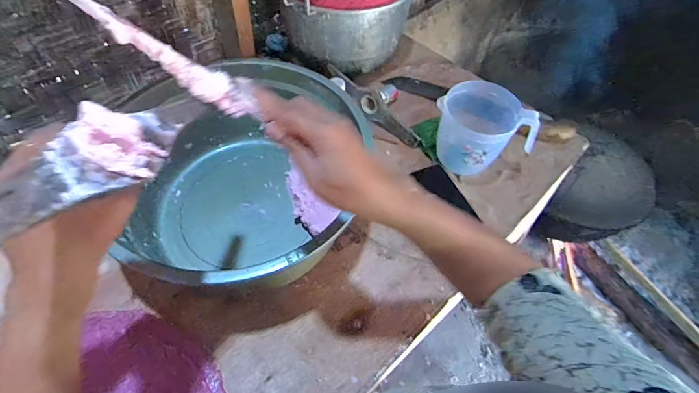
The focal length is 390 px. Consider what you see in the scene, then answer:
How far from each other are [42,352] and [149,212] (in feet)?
1.40

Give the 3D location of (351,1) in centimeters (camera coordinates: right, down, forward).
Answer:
(0.3, -36.0, 69.9)

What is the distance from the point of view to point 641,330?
58.19 inches

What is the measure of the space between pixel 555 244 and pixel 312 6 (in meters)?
1.36

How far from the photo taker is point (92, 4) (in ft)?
0.75

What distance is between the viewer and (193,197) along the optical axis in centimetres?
71.6

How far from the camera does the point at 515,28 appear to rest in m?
1.79

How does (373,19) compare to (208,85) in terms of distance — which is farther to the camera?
(373,19)

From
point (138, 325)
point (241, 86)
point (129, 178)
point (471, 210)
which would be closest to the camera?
point (129, 178)

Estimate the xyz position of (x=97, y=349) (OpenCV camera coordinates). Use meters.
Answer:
(-0.357, 0.215, 0.546)

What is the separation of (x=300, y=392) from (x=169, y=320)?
0.22 metres

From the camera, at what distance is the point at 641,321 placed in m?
1.48

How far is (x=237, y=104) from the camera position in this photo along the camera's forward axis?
11.98 inches

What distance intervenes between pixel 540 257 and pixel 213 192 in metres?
1.35

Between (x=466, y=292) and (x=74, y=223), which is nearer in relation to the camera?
(x=74, y=223)

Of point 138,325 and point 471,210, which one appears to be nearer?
point 138,325

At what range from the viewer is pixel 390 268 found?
2.157 feet

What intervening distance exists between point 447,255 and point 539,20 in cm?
171.6

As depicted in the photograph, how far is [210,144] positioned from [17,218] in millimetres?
576

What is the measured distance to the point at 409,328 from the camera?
596 mm

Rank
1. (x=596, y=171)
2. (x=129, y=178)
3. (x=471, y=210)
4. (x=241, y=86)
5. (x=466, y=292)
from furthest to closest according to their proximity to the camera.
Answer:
(x=596, y=171) > (x=471, y=210) > (x=466, y=292) > (x=241, y=86) > (x=129, y=178)

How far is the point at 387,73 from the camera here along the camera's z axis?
2.953 ft

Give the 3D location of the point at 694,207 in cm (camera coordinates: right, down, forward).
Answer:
(142.3, 4.2, 164.6)
